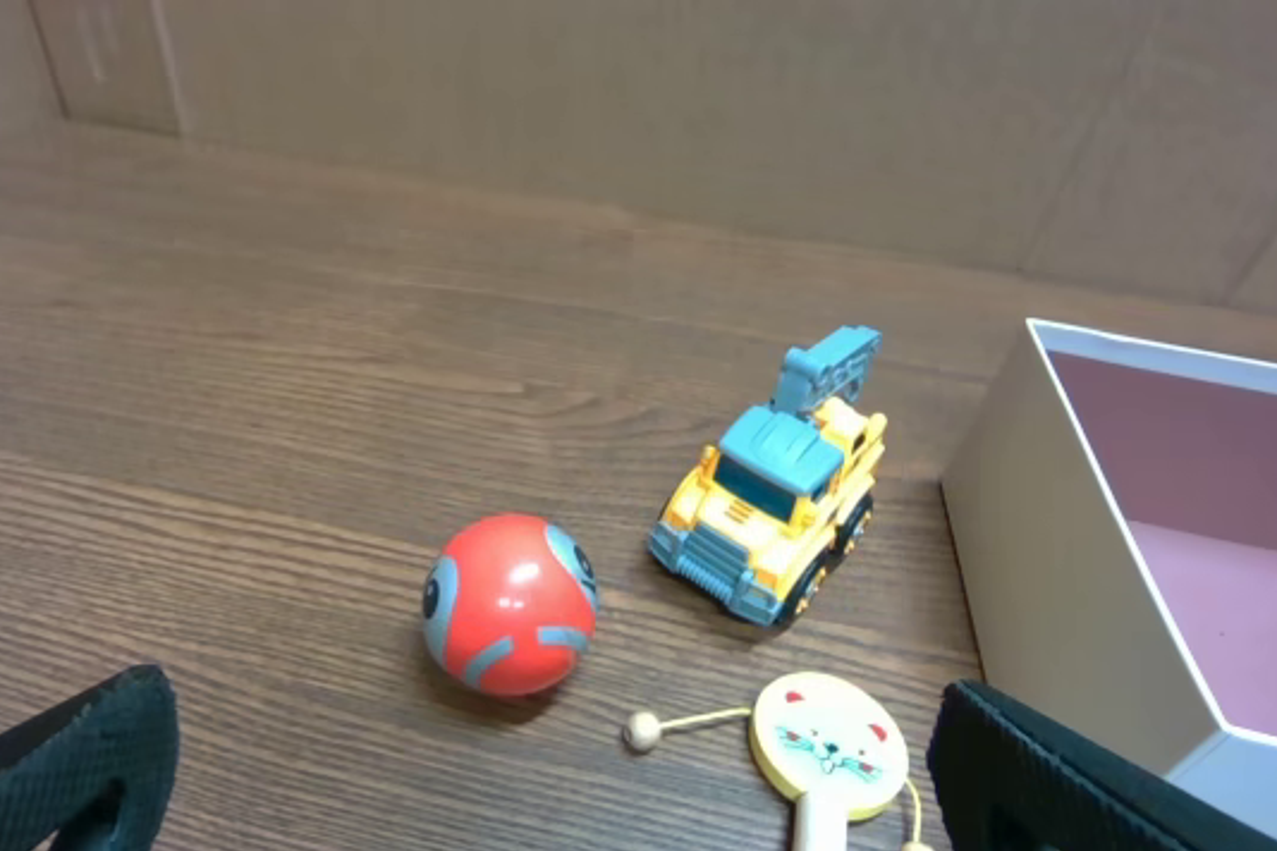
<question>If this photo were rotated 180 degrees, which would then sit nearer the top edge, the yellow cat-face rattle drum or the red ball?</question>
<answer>the yellow cat-face rattle drum</answer>
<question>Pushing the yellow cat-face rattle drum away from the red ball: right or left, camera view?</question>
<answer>right</answer>
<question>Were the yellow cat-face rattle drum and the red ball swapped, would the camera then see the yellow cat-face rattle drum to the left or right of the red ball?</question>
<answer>left</answer>
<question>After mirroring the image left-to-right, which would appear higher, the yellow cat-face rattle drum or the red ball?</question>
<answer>the red ball</answer>
